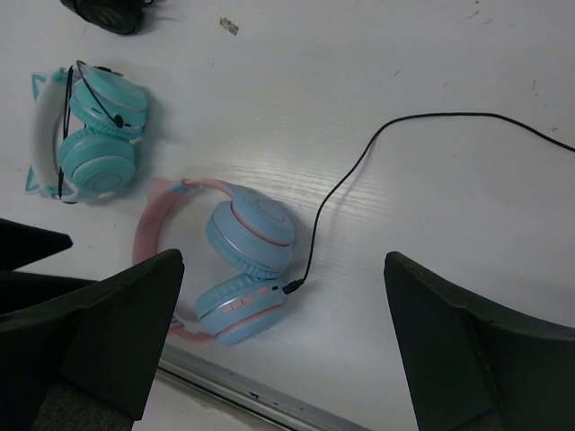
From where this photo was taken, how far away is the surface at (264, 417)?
37.8 centimeters.
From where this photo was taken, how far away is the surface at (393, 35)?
33.9 centimeters.
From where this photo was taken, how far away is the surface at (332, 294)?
35.3 centimeters.
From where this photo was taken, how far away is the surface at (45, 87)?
46.8 centimeters.
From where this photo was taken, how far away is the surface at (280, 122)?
37.9 centimeters.
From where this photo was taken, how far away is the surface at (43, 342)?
6.8 centimeters.
